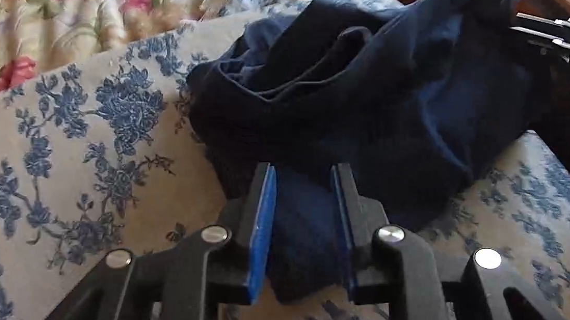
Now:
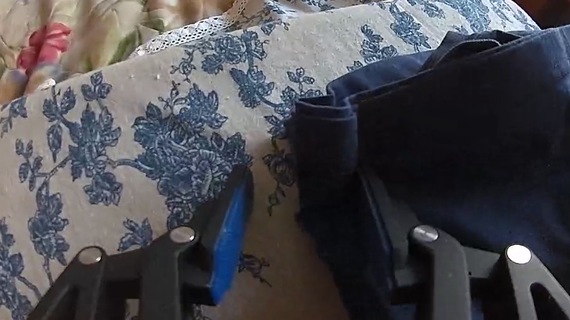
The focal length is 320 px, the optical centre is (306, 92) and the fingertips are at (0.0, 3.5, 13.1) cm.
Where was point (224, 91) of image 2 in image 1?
[151, 68]
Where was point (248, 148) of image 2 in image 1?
[164, 98]
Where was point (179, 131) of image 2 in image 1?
[123, 92]
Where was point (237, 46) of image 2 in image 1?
[160, 43]
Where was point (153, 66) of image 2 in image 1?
[107, 58]
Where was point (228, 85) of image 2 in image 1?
[154, 65]
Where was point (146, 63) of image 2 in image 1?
[103, 57]
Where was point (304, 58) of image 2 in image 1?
[204, 46]
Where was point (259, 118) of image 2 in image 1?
[171, 81]
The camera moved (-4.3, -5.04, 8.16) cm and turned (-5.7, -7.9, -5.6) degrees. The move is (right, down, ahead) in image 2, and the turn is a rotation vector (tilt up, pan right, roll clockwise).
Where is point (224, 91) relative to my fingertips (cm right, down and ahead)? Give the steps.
In image 1: (151, 68)
Lens distortion: significant, but it mostly cancels in the depth
Corrected for the turn = (151, 68) rotated by (5.7, 7.9, 5.6) degrees = (205, 25)
Disparity in y = 25 - 91 = -66 px
Pixels from centre = 25 - 92 = -67 px
Depth = (focal length · move down - pixels from centre · move ahead) / disparity = (320 · (-5.04) - (-67) · 8.16) / (-66) = (-1612.8 - (-546.72)) / (-66) = -1066.08 / (-66) = 16.2 cm
Right of the camera = (x - centre x) · depth / focal length = (224 - 306) · 16.2 / 320 = -4.2 cm
Down from the camera = (y - centre y) · depth / focal length = (91 - 92) · 16.2 / 320 = -0.1 cm
Offset = (right, down, depth) - fingertips = (-4.2, -0.1, 16.2) - (0.0, 3.5, 13.1) = (-4.2, -3.6, 3.1) cm
Between the fingers? no
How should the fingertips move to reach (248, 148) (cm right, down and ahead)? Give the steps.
In image 1: (164, 98)
Lens distortion: small
Corrected for the turn = (164, 98) rotated by (5.7, 7.9, 5.6) degrees = (215, 55)
Disparity in y = 55 - 148 = -93 px
Pixels from centre = 55 - 92 = -37 px
Depth = (focal length · move down - pixels from centre · move ahead) / disparity = (320 · (-5.04) - (-37) · 8.16) / (-93) = (-1612.8 - (-301.92)) / (-93) = -1310.88 / (-93) = 14.1 cm
Right of the camera = (x - centre x) · depth / focal length = (248 - 306) · 14.1 / 320 = -2.6 cm
Down from the camera = (y - centre y) · depth / focal length = (148 - 92) · 14.1 / 320 = 2.5 cm
Offset = (right, down, depth) - fingertips = (-2.6, 2.5, 14.1) - (0.0, 3.5, 13.1) = (-2.6, -1.0, 1.0) cm
Between the fingers? maybe
